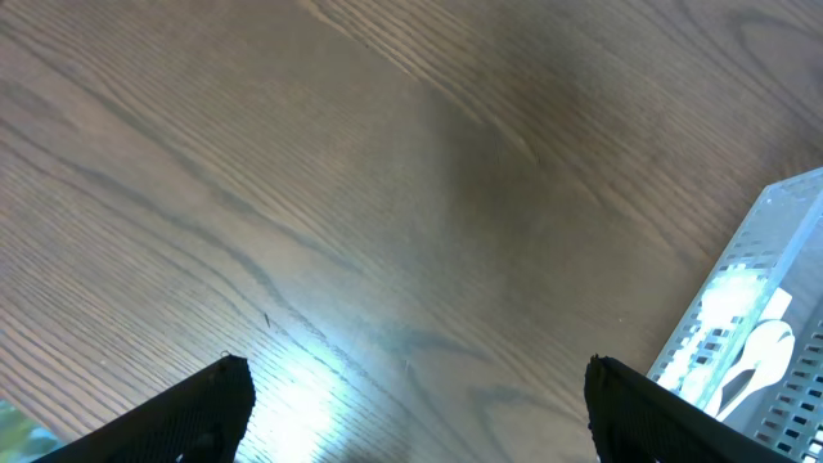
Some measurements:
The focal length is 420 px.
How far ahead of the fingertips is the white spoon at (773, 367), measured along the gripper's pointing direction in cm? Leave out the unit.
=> 21.3
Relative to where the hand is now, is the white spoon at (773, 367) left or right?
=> right
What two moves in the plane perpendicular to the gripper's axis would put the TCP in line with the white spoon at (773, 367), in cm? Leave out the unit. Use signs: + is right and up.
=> 32.7, -20.4
